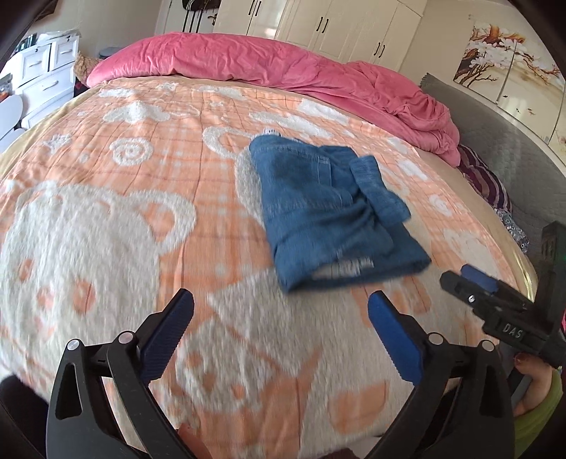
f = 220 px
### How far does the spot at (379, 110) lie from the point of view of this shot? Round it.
70 cm

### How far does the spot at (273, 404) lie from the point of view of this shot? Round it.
11 cm

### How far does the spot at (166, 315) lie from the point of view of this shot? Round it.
8 cm

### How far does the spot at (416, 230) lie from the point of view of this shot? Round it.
28 cm

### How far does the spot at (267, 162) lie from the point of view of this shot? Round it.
21 cm

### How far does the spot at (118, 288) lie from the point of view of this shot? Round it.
12 cm

